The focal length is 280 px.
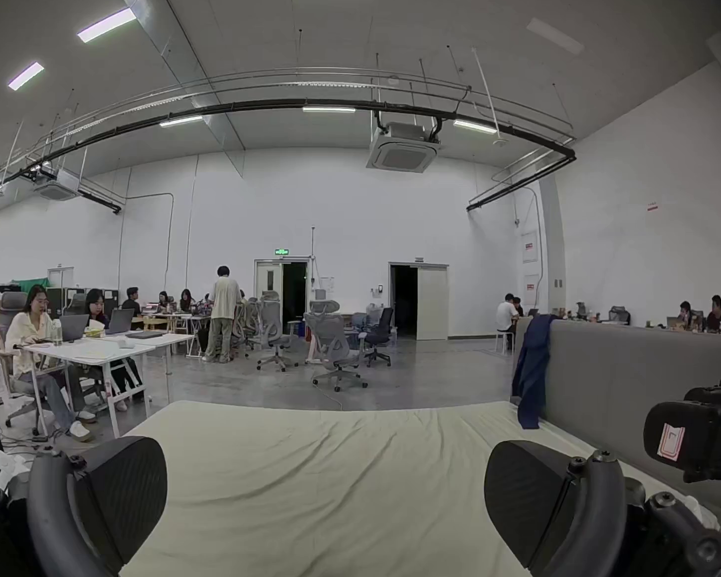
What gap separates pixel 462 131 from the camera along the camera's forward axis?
20.724 ft

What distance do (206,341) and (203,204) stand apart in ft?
14.627

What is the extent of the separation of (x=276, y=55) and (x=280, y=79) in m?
0.627

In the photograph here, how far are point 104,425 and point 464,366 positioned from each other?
199.33 inches

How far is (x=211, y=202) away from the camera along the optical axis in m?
6.995

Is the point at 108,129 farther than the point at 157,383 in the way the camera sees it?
Yes

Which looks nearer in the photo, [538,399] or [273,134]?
[538,399]

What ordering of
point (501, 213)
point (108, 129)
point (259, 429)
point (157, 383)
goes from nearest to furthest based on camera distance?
1. point (259, 429)
2. point (157, 383)
3. point (108, 129)
4. point (501, 213)

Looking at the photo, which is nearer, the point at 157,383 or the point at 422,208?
the point at 157,383

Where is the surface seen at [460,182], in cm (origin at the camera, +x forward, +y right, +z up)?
(793.7, 307.6, 320.2)

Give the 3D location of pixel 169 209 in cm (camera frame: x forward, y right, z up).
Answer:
(680.5, -550.5, 239.6)

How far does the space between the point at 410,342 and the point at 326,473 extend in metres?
6.546

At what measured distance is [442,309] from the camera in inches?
305.97

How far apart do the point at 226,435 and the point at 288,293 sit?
6411mm

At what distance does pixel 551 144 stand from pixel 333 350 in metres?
4.918

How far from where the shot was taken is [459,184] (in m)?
7.931

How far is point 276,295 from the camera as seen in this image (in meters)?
4.134

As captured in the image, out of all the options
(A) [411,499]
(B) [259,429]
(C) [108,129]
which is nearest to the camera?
(A) [411,499]

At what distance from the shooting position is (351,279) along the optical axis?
7456mm

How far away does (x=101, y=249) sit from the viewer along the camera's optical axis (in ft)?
21.005

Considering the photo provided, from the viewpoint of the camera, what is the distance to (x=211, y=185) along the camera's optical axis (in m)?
7.011

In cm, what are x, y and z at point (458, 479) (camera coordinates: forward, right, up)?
(78.2, 35.0, -63.3)

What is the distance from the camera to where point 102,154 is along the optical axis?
214.81 inches
